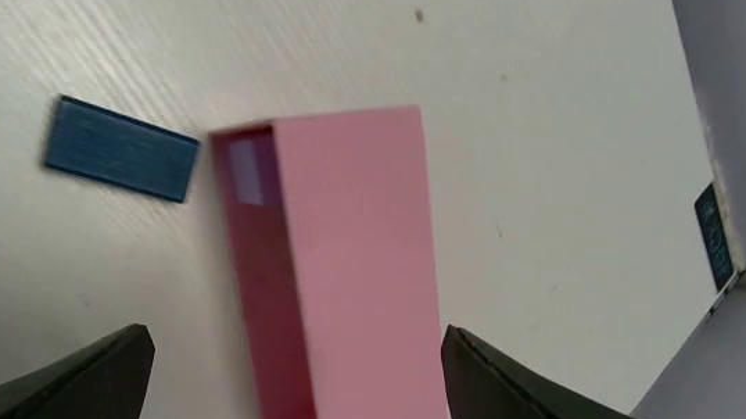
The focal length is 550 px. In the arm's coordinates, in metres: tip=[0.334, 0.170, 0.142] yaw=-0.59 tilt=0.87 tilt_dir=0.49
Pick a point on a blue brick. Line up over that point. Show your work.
Blue brick: at (122, 149)
Spot straight below the gripper: (173, 277)
Gap right in the image ≈ -0.024 m
Gap up in the image ≈ 0.059 m
Image right, in the arm's axes = (cos(yaw), sin(yaw)) = (cos(-0.59), sin(-0.59)) = (0.831, -0.556)
Image up, in the arm's axes = (-sin(yaw), cos(yaw)) = (0.556, 0.831)
Move = gap right × image right + gap up × image up = -0.024 × (0.831, -0.556) + 0.059 × (0.556, 0.831) = (0.013, 0.062) m
Target = tip + move = (0.334, 0.170) + (0.013, 0.062) = (0.347, 0.232) m
Distance to move = √(0.013² + 0.062²) = 0.063 m
Lined up already (within 0.02 m)? 0.063 ≥ 0.02, so no
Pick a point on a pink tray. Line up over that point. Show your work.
Pink tray: at (340, 285)
Spot straight below the gripper: (173, 277)
Gap right in the image ≈ 0.048 m
Gap up in the image ≈ 0.004 m
Image right, in the arm's axes = (cos(yaw), sin(yaw)) = (cos(-0.59), sin(-0.59)) = (0.831, -0.556)
Image up, in the arm's axes = (-sin(yaw), cos(yaw)) = (0.556, 0.831)
Move = gap right × image right + gap up × image up = 0.048 × (0.831, -0.556) + 0.004 × (0.556, 0.831) = (0.042, -0.023) m
Target = tip + move = (0.334, 0.170) + (0.042, -0.023) = (0.376, 0.147) m
Distance to move = √(0.042² + (-0.023)²) = 0.048 m
Lined up already (within 0.02 m)? 0.048 ≥ 0.02, so no
